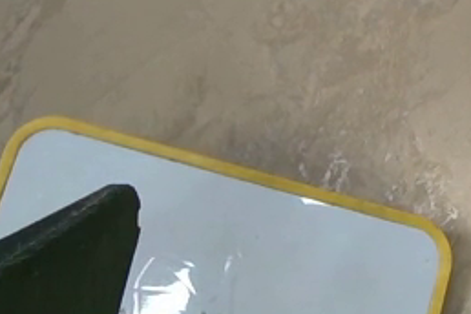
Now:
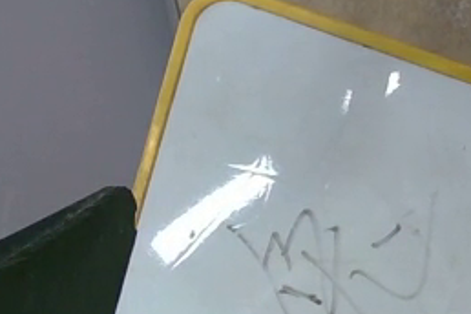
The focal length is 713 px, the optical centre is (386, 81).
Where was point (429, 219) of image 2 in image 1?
[231, 304]
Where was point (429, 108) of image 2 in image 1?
[227, 207]
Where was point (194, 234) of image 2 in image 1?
out of view
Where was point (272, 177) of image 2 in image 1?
hidden
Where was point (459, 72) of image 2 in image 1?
[249, 176]
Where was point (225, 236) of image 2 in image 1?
out of view
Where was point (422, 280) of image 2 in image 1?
out of view
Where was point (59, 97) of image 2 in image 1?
out of view
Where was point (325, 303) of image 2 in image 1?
out of view
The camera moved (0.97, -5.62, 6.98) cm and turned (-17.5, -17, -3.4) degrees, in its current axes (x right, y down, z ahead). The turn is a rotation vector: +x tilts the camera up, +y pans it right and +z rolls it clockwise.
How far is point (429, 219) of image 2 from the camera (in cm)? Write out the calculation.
Same point in image 1: (231, 304)
Lens distortion: small
With the camera's turn undone = (231, 304) rotated by (17.5, 17, 3.4) degrees = (443, 73)
Parallax in y = 73 − 219 = -146 px
Pixels from centre = 73 − 81 = -8 px
Depth = (focal length × move down − pixels from centre × move ahead) / parallax = (713 × (-5.62) − (-8) × 6.98) / (-146) = (-4007.06 − (-55.84)) / (-146) = -3951.22 / (-146) = 27.1 cm
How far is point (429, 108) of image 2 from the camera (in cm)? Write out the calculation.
Same point in image 1: (227, 207)
Lens distortion: small
With the camera's turn undone = (227, 207) rotated by (17.5, 17, 3.4) degrees = (442, -18)
Parallax in y = -18 − 108 = -126 px
Pixels from centre = -18 − 81 = -99 px
Depth = (focal length × move down − pixels from centre × move ahead) / parallax = (713 × (-5.62) − (-99) × 6.98) / (-126) = (-4007.06 − (-691.02)) / (-126) = -3316.04 / (-126) = 26.3 cm
